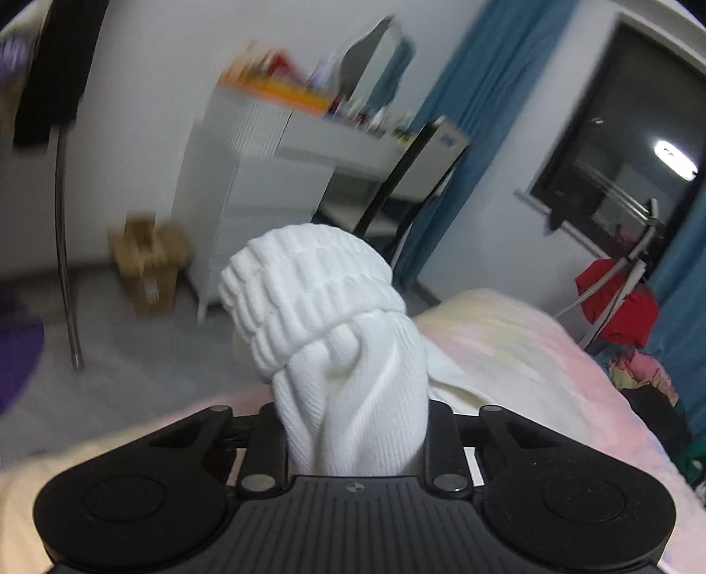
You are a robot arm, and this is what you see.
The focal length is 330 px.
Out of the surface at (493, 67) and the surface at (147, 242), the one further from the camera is the surface at (493, 67).
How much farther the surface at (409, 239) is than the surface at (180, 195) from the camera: 98.3cm.
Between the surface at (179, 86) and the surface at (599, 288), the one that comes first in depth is the surface at (179, 86).
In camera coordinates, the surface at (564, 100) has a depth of 142.1cm.
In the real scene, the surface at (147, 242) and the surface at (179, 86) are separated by 63.6cm, point to point.
